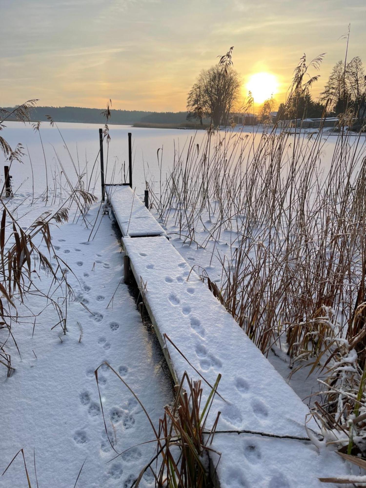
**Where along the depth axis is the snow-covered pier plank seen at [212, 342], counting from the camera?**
about 4.2 meters

